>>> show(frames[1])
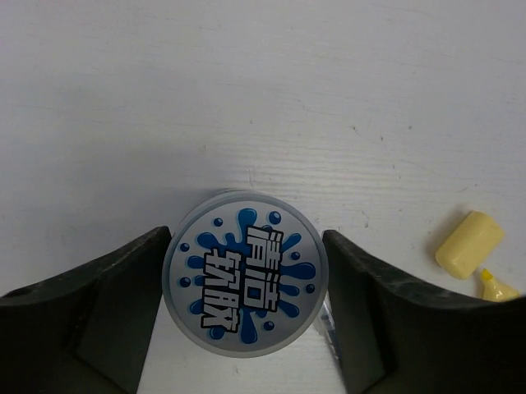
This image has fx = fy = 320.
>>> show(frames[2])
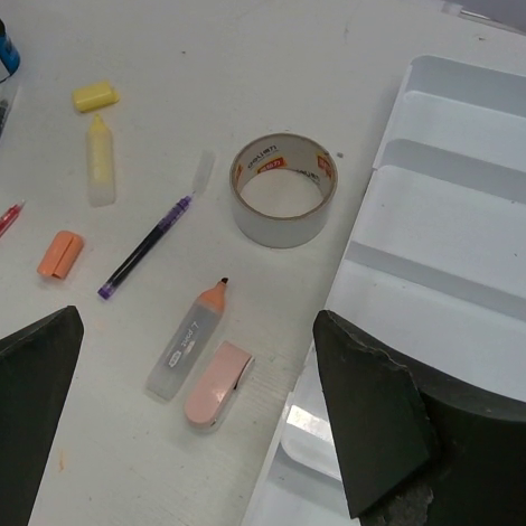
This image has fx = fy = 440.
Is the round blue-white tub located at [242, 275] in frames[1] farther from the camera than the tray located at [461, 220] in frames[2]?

no

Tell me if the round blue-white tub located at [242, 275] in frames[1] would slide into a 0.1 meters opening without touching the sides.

yes

